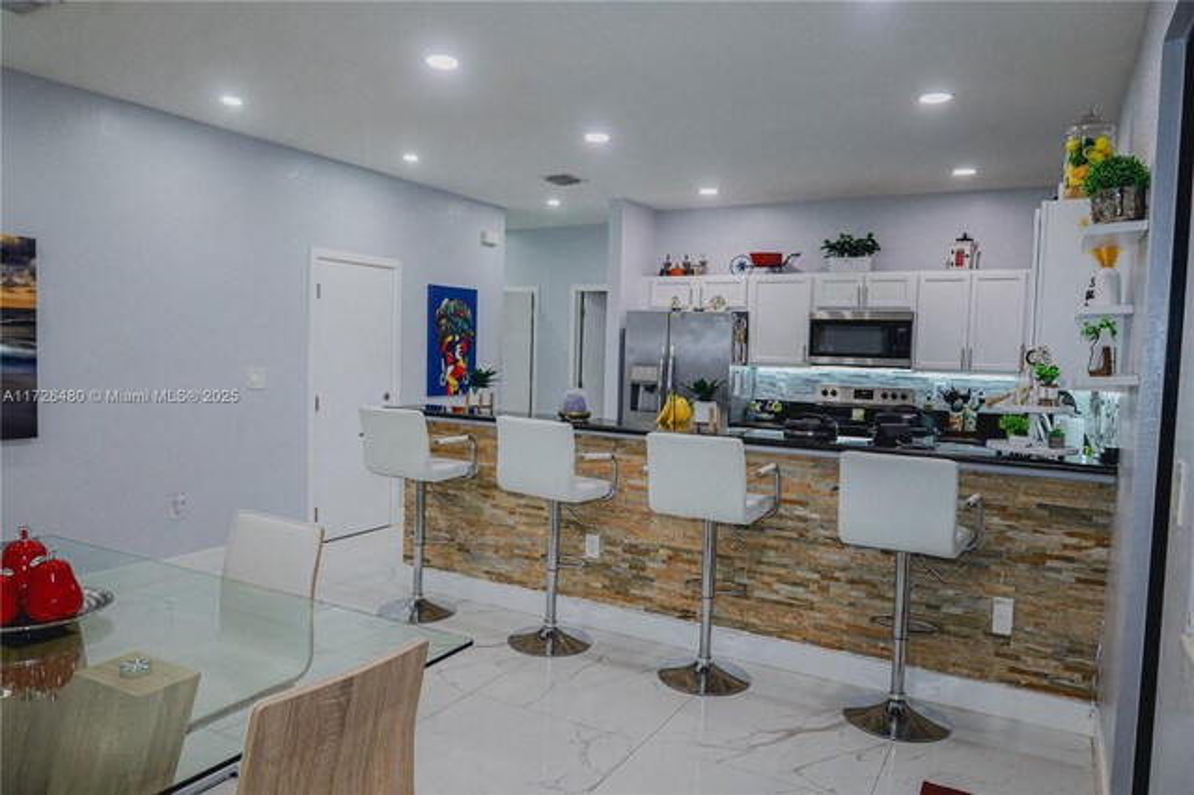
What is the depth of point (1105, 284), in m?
2.615
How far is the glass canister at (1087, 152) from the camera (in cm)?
293.4
